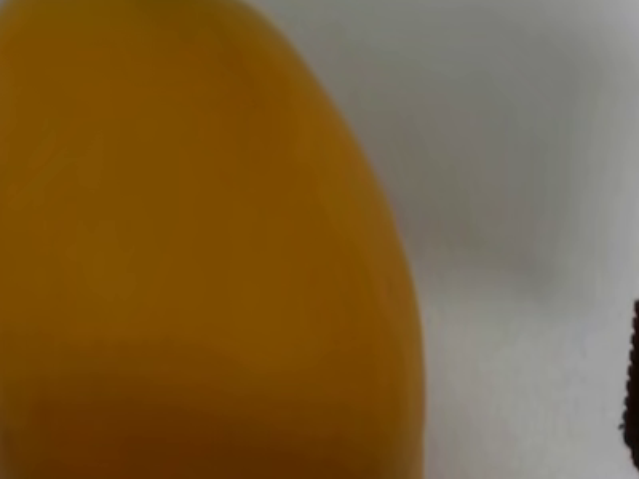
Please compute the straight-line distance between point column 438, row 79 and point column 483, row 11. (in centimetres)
Close to 1.3 cm.
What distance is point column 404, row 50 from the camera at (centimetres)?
About 15.9 cm.
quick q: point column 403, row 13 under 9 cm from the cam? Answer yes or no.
no
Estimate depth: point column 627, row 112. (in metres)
Roughly 0.163 m from the viewpoint.
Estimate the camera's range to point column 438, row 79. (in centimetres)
About 16.0 cm from the camera.
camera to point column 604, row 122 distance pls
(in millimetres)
It's roughly 163 mm from the lens.
